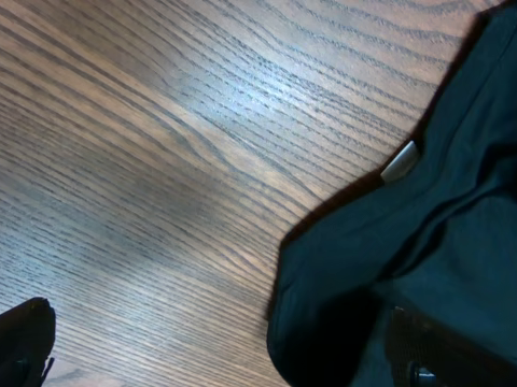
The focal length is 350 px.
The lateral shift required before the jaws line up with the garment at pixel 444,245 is 14 centimeters right.
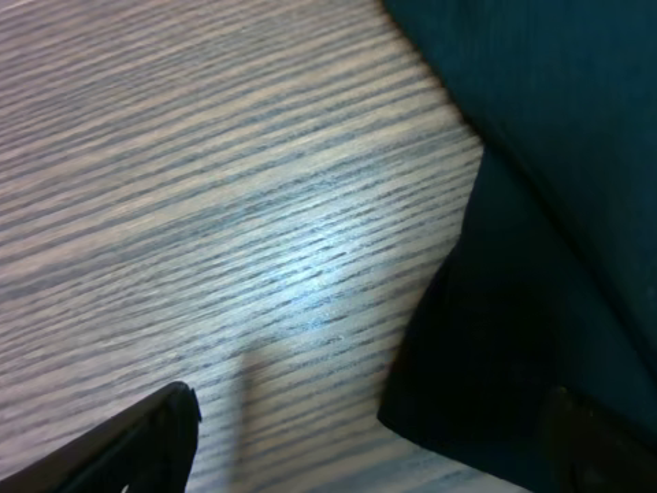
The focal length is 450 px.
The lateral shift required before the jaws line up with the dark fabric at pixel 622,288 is 7 centimeters right.
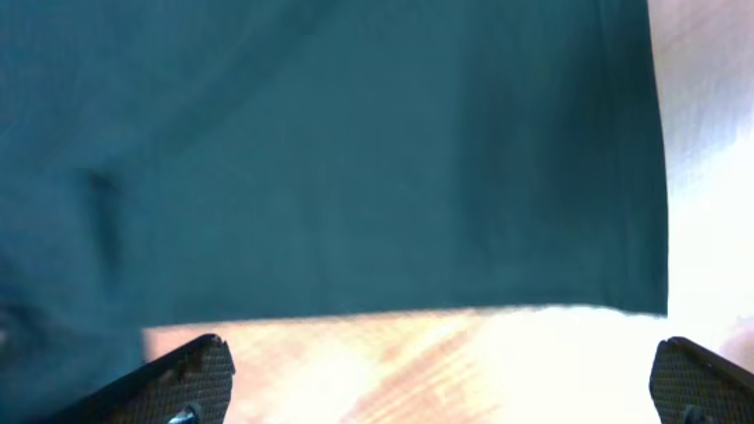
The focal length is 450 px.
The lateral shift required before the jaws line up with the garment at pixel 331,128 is 6 centimeters left.
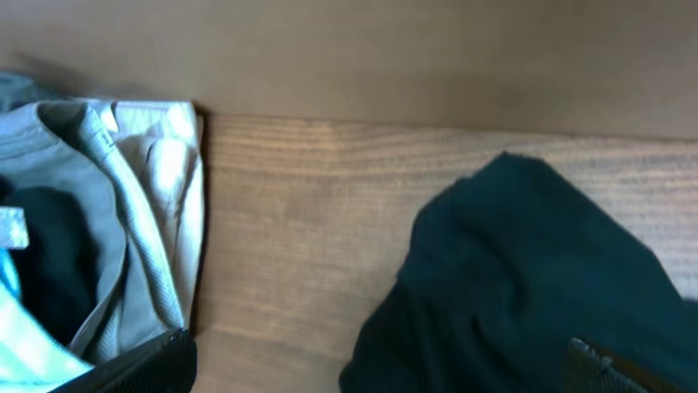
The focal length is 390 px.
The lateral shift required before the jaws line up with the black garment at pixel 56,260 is 19 centimeters left.
